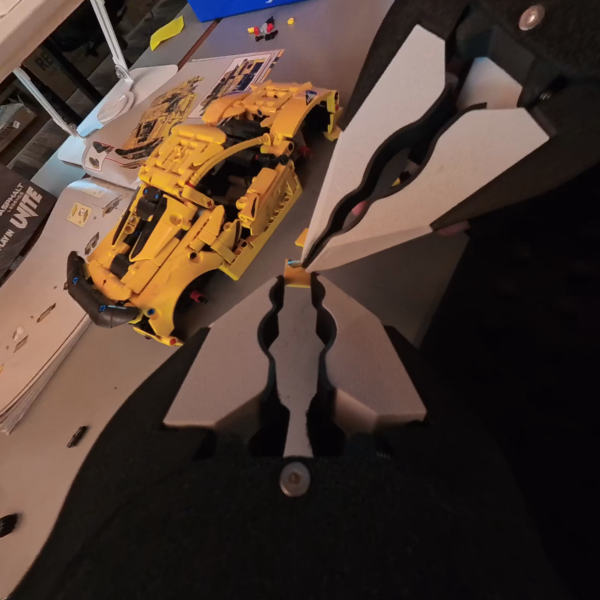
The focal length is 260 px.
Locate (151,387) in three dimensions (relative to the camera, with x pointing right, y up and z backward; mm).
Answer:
(-42, -25, -72)

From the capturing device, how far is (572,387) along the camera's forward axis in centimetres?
10.9

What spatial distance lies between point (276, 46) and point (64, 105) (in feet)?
5.820

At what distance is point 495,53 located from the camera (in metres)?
0.090

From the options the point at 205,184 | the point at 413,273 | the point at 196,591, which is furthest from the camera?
the point at 205,184

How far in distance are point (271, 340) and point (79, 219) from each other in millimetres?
353

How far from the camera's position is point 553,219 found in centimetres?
13.7

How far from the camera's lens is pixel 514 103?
0.306 ft

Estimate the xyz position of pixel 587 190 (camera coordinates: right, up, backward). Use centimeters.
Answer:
(15.4, 5.9, -13.7)

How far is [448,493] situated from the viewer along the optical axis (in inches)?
1.88

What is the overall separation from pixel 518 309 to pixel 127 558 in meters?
0.165

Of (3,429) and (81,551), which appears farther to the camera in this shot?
(3,429)

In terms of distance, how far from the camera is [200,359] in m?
0.081

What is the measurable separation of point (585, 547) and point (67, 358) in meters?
0.366

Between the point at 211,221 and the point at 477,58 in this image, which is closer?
the point at 477,58

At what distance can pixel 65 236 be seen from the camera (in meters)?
0.319

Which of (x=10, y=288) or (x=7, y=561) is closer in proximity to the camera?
(x=7, y=561)

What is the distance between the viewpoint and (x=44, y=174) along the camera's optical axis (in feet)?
1.452

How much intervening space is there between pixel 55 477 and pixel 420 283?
12.30 inches

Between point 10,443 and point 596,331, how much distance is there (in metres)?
0.427

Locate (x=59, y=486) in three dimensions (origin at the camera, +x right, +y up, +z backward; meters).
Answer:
(-0.186, -0.144, -0.198)

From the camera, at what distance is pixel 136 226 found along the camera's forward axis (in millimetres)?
205

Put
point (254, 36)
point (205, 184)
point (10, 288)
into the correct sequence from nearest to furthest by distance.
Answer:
point (205, 184) < point (10, 288) < point (254, 36)
